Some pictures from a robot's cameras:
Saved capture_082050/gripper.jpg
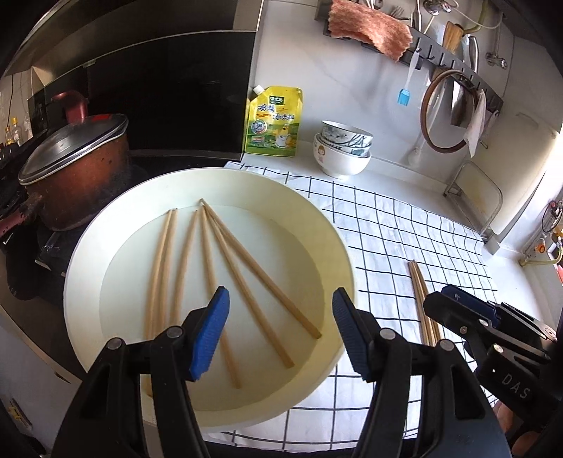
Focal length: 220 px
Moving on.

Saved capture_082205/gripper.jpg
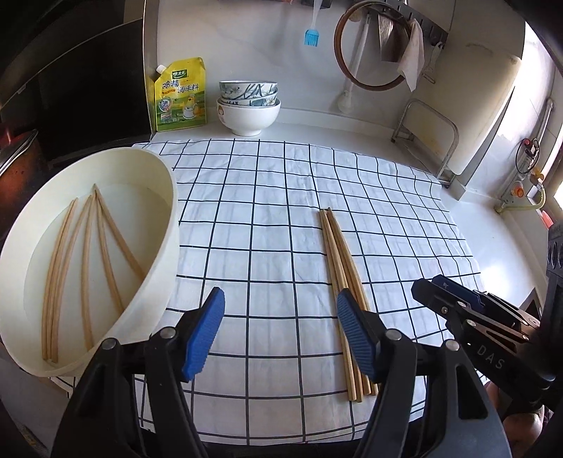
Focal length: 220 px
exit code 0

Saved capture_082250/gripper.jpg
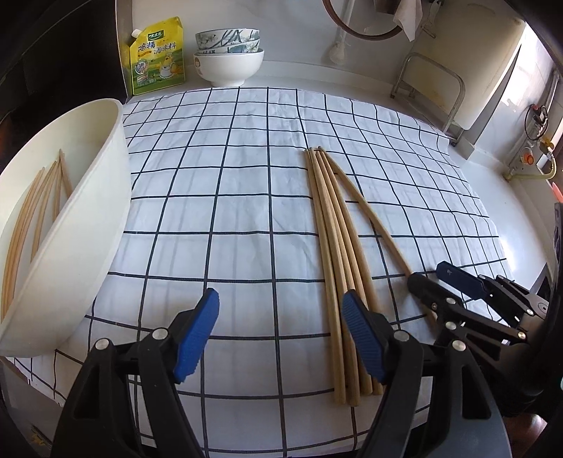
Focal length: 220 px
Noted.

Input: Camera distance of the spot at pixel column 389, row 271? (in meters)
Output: 0.161 m.
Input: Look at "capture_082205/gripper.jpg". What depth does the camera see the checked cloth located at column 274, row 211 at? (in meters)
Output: 0.285 m.
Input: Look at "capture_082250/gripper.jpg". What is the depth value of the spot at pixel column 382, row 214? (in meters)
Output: 0.193 m.
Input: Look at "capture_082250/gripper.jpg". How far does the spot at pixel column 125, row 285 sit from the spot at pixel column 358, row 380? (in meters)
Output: 0.175 m.
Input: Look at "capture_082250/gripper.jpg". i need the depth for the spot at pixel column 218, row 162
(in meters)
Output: 0.204 m.
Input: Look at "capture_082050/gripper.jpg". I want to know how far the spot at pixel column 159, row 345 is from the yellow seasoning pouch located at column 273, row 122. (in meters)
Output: 0.503 m.
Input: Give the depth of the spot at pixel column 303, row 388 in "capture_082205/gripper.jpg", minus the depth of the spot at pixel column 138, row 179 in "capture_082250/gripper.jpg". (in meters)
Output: -0.030 m.
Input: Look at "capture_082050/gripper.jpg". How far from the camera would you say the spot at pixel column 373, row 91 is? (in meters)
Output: 0.404 m.
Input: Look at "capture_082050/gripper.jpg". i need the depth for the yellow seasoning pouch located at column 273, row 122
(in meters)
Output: 0.459 m.
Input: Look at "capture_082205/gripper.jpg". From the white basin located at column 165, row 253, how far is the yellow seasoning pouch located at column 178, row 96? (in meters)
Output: 0.440 m.
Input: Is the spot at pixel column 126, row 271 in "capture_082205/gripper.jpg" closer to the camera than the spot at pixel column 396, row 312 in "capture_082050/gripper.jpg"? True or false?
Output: True.
